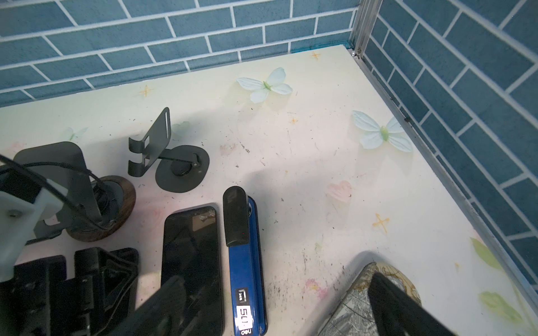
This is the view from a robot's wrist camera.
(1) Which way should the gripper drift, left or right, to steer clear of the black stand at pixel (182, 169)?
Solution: right
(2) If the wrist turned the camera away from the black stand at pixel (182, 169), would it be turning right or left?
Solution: right
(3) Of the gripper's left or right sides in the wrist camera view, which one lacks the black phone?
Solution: right
